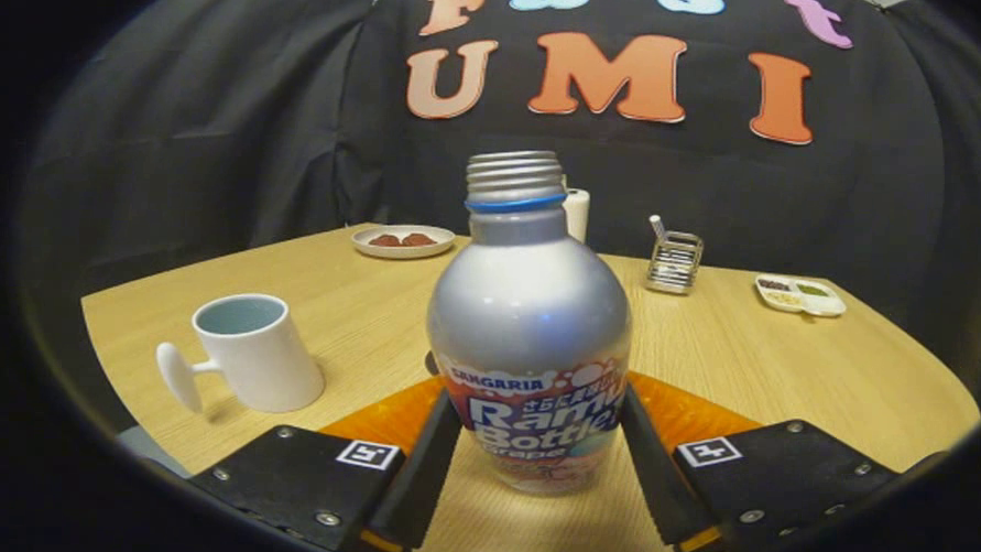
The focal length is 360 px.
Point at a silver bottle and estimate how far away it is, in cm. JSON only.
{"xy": [529, 335], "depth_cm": 9.1}
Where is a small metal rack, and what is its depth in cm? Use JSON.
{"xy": [674, 263], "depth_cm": 53.9}
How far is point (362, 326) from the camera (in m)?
0.364
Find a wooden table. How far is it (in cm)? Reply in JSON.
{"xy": [806, 368], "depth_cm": 29.7}
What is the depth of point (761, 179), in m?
0.714
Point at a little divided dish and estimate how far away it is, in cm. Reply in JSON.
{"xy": [800, 294], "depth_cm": 50.1}
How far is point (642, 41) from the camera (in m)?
0.701
